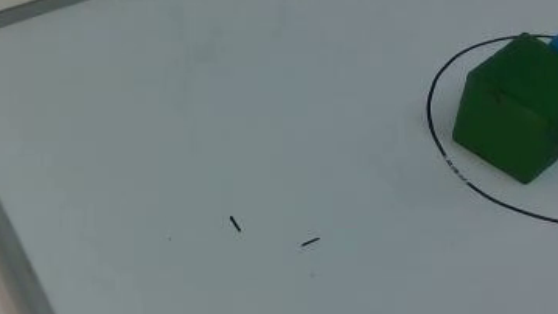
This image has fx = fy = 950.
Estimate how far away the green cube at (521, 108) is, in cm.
47.9
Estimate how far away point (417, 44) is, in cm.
59.6
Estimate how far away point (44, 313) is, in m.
0.473
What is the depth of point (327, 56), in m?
0.594
